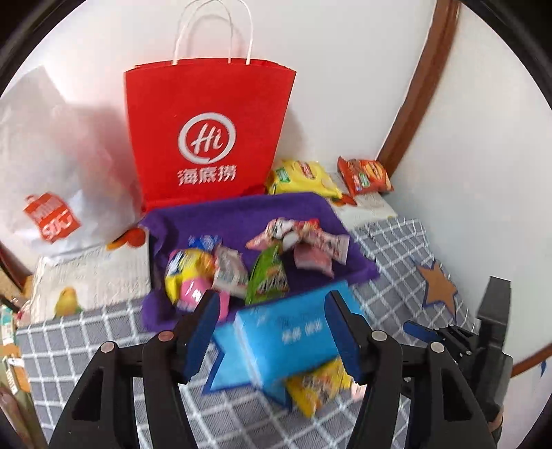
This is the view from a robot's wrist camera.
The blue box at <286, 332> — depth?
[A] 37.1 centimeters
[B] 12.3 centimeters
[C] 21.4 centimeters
[C]
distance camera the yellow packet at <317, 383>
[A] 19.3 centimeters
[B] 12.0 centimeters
[A]
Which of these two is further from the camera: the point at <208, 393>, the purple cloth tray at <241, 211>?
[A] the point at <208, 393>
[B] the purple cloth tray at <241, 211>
[B]
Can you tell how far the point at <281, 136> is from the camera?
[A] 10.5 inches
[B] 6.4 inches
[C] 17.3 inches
[C]
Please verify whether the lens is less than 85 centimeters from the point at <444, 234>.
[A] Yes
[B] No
[A]
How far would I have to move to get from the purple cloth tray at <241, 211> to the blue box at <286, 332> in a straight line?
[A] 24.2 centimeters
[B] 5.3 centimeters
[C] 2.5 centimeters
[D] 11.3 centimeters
[A]
